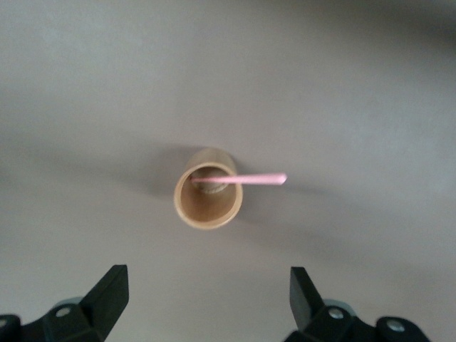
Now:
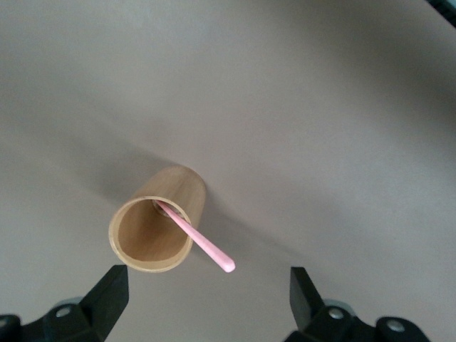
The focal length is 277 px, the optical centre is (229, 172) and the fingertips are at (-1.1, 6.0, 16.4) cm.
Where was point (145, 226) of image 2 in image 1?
[196, 203]
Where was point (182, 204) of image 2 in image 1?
[225, 164]
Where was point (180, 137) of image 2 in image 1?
[200, 123]
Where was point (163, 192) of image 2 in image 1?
[207, 159]
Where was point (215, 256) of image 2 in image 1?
[267, 179]
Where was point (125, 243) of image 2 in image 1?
[189, 212]
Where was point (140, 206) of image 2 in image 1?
[187, 188]
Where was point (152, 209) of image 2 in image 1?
[196, 189]
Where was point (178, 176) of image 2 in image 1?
[210, 152]
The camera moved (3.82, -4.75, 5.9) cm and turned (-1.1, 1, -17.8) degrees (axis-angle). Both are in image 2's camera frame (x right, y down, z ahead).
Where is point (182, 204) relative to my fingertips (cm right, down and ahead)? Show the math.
Same point in image 1: (225, 164)
Lens distortion: small
Without the rotation = (225, 164) rotated by (1.1, -1, 17.8) degrees = (224, 157)
Shift in y = 157 - 204 = -47 px
Pixels from centre = 157 - 172 = -15 px
Depth = (focal length · move down - pixels from centre · move ahead) / shift = (277 · (-4.75) - (-15) · 5.9) / (-47) = (-1315.75 - (-88.5)) / (-47) = -1227.25 / (-47) = 26.1 cm
Right of the camera = (x - centre x) · depth / focal length = (182 - 229) · 26.1 / 277 = -4.4 cm
Down from the camera = (y - centre y) · depth / focal length = (204 - 172) · 26.1 / 277 = 3.0 cm
From the fingertips = (right, down, depth) - fingertips = (-4.4, 3.0, 26.1) - (-1.1, 6.0, 16.4) = (-3.3, -3.0, 9.7) cm
If I closed now, would that point be between the fingertips? no
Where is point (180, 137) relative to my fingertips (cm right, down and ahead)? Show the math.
Same point in image 1: (200, 123)
Lens distortion: small
Without the rotation = (200, 123) rotated by (1.1, -1, 17.8) degrees = (212, 110)
Shift in x = 212 - 180 = 32 px
Pixels from centre = 212 - 229 = -17 px
Depth = (focal length · move right - pixels from centre · move ahead) / shift = (277 · 3.82 - (-17) · 5.9) / 32 = (1058.14 - (-100.3)) / 32 = 1158.44 / 32 = 36.2 cm
Right of the camera = (x - centre x) · depth / focal length = (180 - 229) · 36.2 / 277 = -6.4 cm
Down from the camera = (y - centre y) · depth / focal length = (137 - 172) · 36.2 / 277 = -4.6 cm
From the fingertips = (right, down, depth) - fingertips = (-6.4, -4.6, 36.2) - (-1.1, 6.0, 16.4) = (-5.3, -10.6, 19.8) cm
If I closed now, would that point be between the fingertips? no
